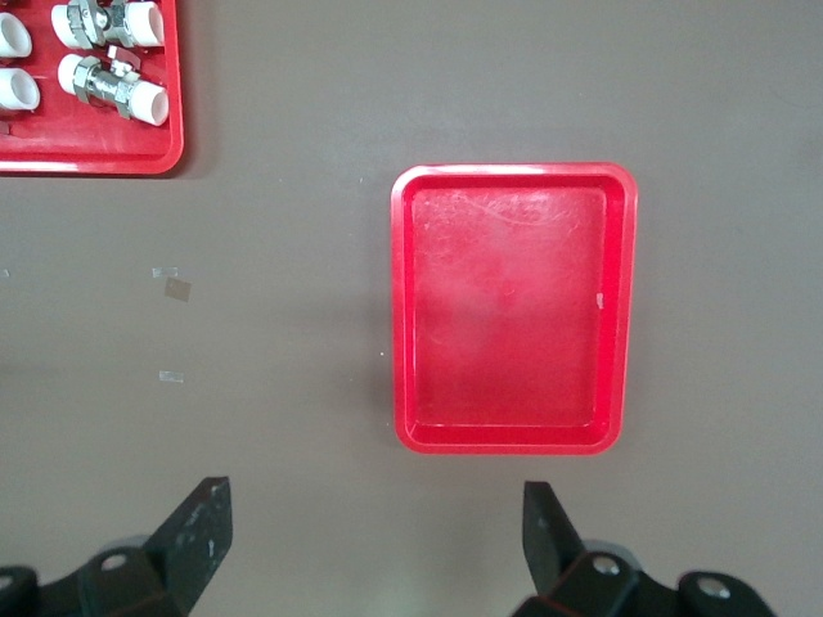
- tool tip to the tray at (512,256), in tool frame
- 13 centimetres to the right, 7 centimetres up and 42 centimetres forward, relative to the hand.
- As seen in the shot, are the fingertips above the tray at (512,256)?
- No.
